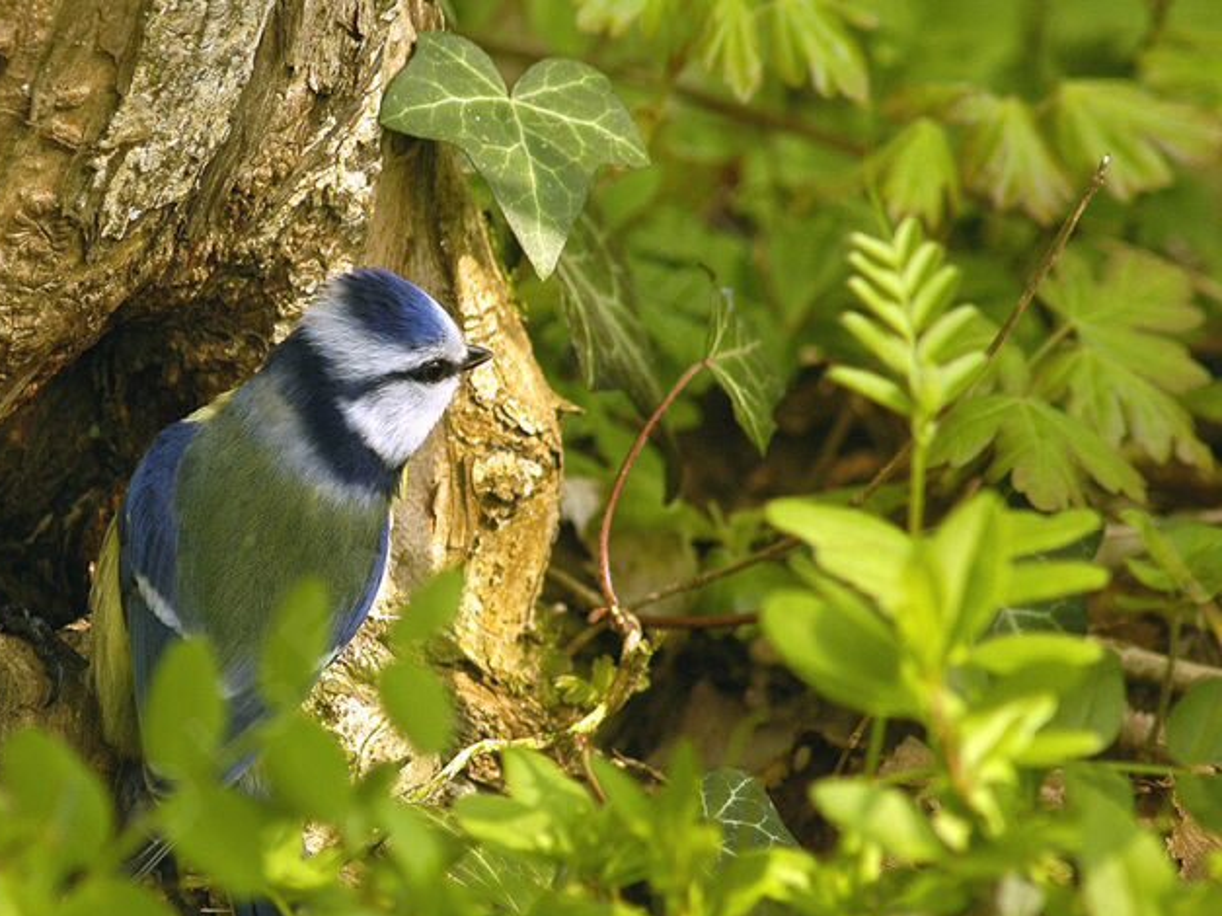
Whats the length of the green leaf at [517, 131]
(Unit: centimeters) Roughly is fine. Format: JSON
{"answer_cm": 4}
